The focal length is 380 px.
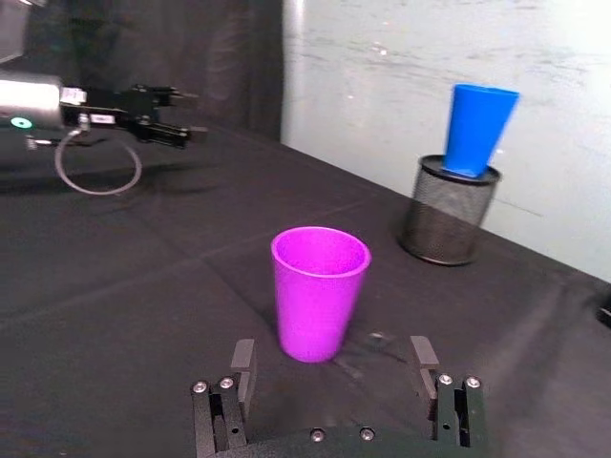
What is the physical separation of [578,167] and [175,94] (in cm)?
63.3

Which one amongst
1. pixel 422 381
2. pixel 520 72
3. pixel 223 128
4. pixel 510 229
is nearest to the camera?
pixel 422 381

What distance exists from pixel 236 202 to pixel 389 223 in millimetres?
201

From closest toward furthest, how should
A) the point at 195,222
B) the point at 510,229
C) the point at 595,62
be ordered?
1. the point at 195,222
2. the point at 595,62
3. the point at 510,229

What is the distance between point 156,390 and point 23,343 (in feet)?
0.35

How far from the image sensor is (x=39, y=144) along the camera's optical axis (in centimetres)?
42.9

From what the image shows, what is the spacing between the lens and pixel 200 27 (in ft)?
2.83

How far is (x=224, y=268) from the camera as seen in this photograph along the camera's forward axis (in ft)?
1.18

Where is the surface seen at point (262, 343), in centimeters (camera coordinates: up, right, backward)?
(-8.5, -3.2, -28.1)

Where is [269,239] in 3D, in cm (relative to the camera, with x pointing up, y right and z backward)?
(-1.1, -3.9, -41.7)

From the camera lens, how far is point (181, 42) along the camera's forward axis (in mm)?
858

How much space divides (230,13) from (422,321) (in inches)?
33.73

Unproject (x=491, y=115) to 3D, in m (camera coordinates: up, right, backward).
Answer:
(0.108, 0.176, -0.353)

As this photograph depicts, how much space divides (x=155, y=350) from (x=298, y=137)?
0.97 meters

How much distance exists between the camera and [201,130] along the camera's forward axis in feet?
1.45

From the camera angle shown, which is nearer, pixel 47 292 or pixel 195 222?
pixel 47 292

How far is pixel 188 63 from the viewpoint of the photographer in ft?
2.90

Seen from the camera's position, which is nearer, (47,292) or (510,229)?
(47,292)

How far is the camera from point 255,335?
287 millimetres

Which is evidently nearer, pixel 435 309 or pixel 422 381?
pixel 422 381

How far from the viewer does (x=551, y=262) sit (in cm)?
42.3

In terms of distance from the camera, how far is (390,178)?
0.92m

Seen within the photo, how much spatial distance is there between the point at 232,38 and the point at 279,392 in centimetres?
88.9
